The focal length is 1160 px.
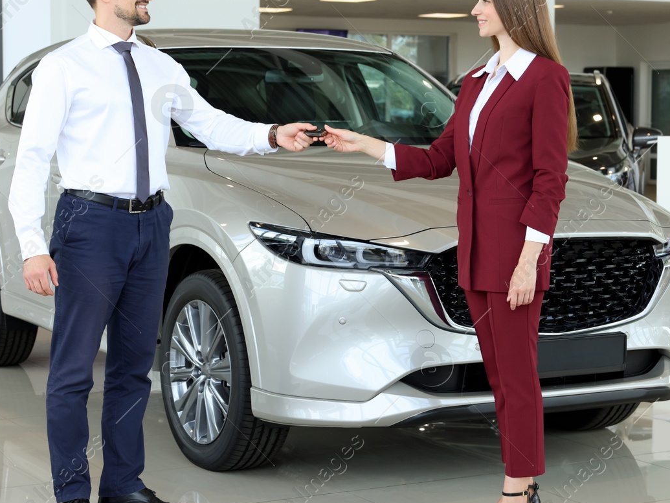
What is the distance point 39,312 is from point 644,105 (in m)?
22.0

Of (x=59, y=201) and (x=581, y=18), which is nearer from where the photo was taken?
(x=59, y=201)

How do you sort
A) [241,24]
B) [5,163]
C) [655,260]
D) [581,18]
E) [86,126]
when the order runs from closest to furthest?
[86,126]
[655,260]
[5,163]
[241,24]
[581,18]

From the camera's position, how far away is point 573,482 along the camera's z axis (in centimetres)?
404

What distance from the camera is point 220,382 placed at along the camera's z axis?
3.91m

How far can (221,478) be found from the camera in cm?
399

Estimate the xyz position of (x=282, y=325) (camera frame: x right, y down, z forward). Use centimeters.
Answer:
(-16, 22, 357)

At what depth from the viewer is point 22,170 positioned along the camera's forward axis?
324 cm

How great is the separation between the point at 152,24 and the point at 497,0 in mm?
11747

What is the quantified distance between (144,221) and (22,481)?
1.16 metres

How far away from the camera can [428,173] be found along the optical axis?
3626 mm

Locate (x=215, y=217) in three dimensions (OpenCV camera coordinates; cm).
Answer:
(-39, -11, 382)

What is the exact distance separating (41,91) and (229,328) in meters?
0.99

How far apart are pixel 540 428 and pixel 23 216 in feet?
5.24

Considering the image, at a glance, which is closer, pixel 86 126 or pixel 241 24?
pixel 86 126

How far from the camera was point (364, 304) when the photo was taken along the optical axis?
352 centimetres

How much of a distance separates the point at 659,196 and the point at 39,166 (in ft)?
26.9

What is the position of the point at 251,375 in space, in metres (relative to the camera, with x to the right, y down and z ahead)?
(-0.27, 0.39, 3.70)

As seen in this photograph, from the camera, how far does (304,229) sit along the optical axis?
3.57 metres

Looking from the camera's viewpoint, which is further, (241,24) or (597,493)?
(241,24)

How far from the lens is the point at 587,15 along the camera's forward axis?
21.6m

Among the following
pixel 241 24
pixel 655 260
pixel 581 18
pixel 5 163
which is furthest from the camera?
pixel 581 18

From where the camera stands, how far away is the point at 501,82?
3.28m
